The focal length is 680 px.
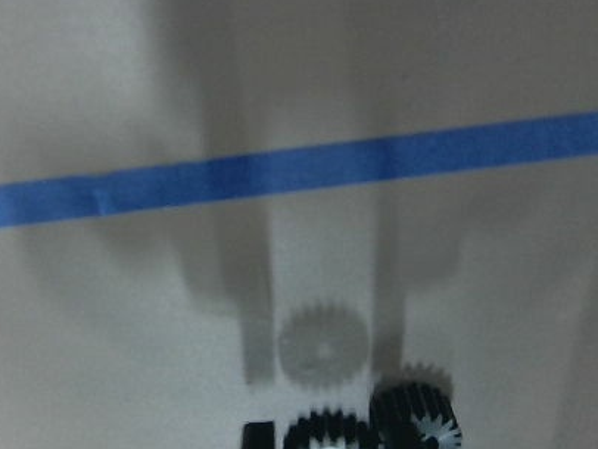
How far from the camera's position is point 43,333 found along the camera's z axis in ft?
0.514

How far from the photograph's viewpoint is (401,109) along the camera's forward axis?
0.136m

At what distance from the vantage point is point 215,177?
0.141 meters

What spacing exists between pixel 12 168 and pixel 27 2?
0.111 feet

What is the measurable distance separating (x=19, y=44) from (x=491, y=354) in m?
0.127

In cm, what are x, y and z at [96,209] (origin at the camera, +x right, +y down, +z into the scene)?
(-4.2, -0.3, 14.2)

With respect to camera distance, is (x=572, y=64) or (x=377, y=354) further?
(x=377, y=354)

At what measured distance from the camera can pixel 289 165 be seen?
0.141 metres

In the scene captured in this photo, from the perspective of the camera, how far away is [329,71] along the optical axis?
131 mm

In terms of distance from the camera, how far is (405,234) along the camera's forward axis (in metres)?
0.151

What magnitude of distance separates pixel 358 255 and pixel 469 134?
3.5cm

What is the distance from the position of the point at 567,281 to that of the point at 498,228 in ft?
0.078

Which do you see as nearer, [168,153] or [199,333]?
[168,153]

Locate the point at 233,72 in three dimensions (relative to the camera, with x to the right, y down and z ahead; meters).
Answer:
(-0.013, -0.029, 0.130)

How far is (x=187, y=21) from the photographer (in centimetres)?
12.4

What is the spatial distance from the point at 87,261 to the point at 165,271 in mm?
17

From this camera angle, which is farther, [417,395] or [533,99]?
[417,395]

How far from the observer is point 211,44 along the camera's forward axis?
12.7cm

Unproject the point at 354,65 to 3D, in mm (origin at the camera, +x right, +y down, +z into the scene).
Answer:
(11, -31, 131)

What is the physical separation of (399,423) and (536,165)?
64 millimetres

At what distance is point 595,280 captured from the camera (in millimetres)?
161
